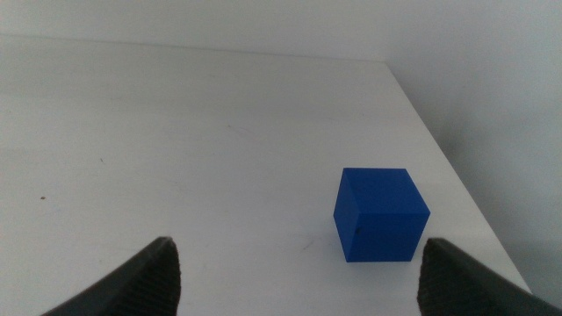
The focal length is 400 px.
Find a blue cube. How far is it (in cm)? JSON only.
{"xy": [381, 211], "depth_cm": 27.1}
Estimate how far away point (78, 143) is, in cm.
38.9
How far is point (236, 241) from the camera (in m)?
0.308
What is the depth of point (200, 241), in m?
0.305
